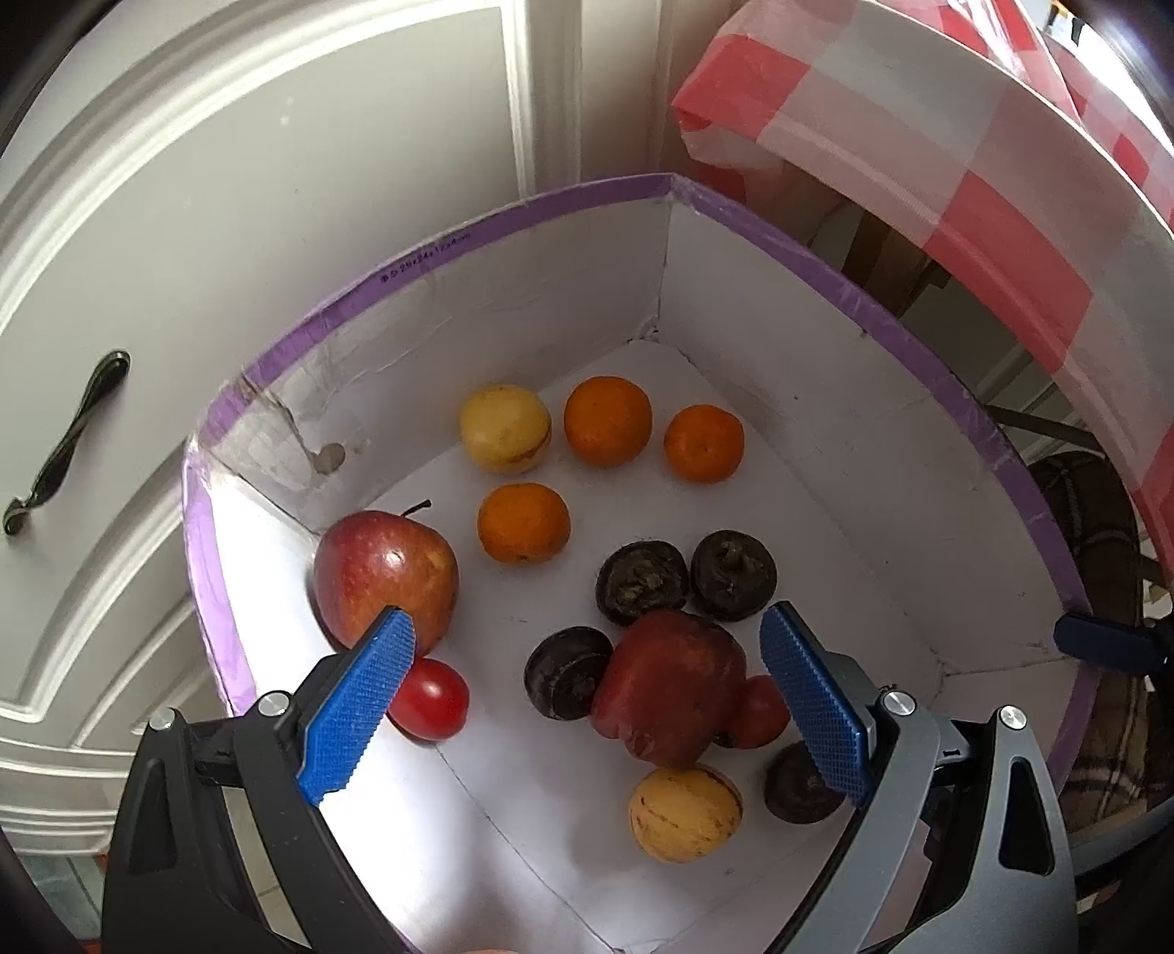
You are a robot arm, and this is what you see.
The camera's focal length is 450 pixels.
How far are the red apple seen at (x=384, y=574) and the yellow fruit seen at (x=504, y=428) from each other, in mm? I'd say 102 millimetres.
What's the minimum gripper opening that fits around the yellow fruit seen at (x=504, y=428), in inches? Just about 2.1 inches.
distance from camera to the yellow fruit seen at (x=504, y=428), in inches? It's about 9.6 inches away.
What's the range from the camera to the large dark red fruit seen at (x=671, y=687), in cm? Estimated at 18.1 centimetres.
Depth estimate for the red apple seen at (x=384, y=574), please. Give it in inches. Maybe 7.7 inches.
